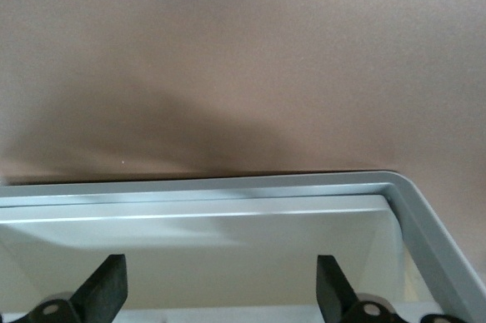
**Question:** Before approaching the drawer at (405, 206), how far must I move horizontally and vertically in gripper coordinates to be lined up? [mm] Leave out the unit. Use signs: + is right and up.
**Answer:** (100, 31)

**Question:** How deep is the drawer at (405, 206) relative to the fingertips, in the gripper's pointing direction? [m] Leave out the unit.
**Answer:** 0.016

